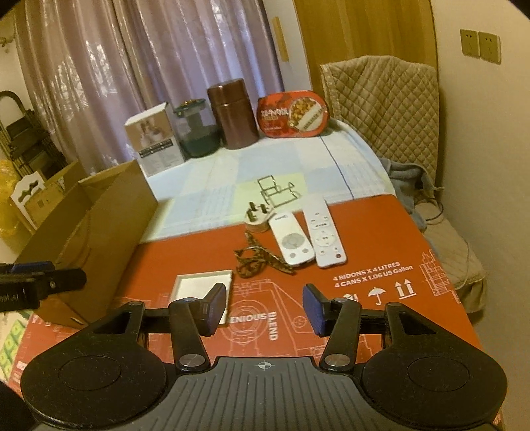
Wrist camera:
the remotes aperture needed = 1.7 inches.
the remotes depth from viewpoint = 14.0 inches.
